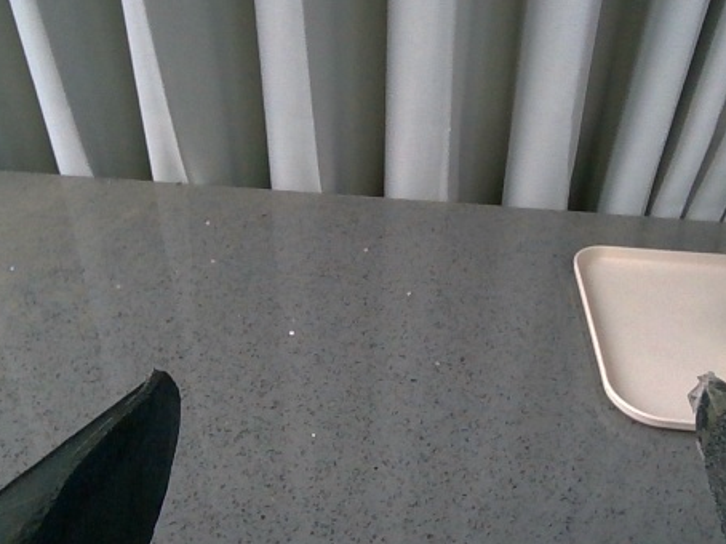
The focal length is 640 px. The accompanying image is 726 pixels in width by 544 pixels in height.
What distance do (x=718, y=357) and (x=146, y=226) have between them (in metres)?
0.53

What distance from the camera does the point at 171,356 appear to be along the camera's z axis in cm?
47.5

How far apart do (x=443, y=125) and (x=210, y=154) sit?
0.27 metres

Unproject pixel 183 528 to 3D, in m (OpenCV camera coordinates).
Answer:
(-0.099, 0.141, 0.352)

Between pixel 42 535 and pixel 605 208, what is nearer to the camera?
pixel 42 535

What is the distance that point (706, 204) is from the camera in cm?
65.6

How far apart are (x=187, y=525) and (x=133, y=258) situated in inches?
12.06

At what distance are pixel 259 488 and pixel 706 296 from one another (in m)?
0.41

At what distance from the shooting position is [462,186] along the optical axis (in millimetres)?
705

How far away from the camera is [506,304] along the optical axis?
533 mm

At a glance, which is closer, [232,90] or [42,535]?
[42,535]

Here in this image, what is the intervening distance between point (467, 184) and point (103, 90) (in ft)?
1.36

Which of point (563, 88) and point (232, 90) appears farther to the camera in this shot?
point (232, 90)

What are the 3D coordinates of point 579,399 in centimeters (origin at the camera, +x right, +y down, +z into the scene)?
(14.9, 8.7, 43.7)

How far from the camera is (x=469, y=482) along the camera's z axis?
1.242 feet

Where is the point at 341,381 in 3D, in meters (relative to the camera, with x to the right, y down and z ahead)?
(-0.015, 0.077, 0.452)

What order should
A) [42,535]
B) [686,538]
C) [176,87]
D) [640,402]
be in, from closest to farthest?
[42,535] → [686,538] → [640,402] → [176,87]

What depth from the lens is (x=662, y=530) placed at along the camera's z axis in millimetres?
351

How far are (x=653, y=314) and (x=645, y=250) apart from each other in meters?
0.09

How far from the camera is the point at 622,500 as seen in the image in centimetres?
36.8

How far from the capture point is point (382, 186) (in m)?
0.74

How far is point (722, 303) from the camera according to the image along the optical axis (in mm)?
535

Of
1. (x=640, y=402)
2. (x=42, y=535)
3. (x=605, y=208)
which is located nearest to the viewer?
(x=42, y=535)
